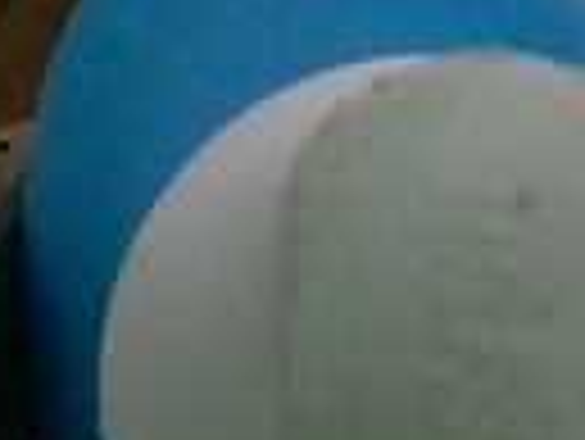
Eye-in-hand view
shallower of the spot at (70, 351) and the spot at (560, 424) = The spot at (560, 424)
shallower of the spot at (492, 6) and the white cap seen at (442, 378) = The white cap seen at (442, 378)
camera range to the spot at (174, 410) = 0.064 meters
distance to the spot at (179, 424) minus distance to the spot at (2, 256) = -0.024 meters
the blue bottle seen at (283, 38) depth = 0.080 meters
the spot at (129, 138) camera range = 0.082 meters
